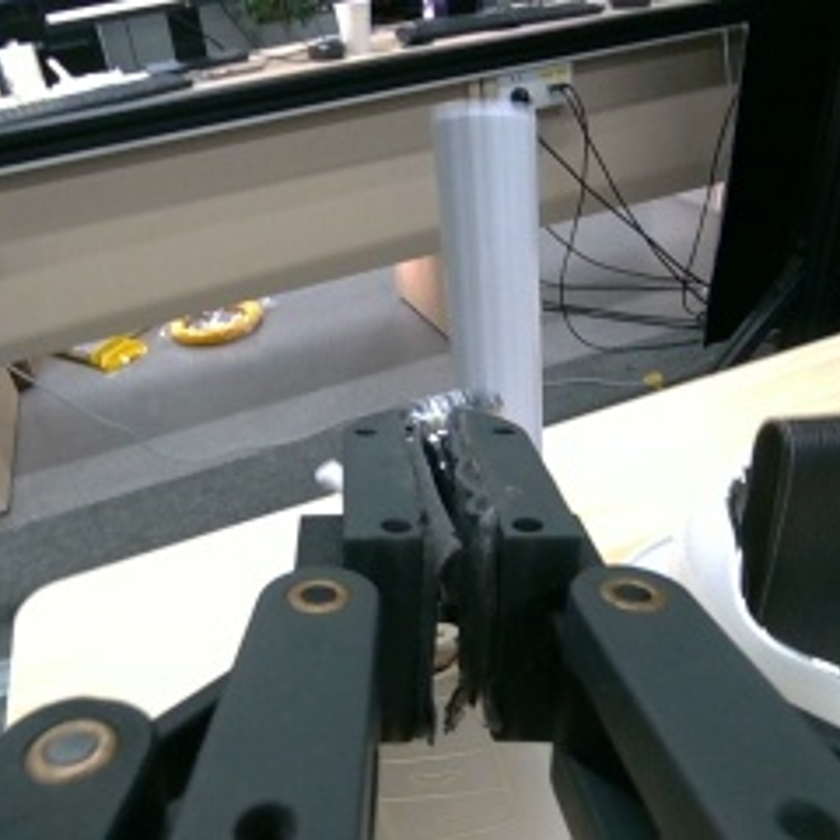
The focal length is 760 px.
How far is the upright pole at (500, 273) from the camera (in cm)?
15.9
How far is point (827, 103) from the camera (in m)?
1.221
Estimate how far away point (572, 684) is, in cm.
7.6
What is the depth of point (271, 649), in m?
0.065
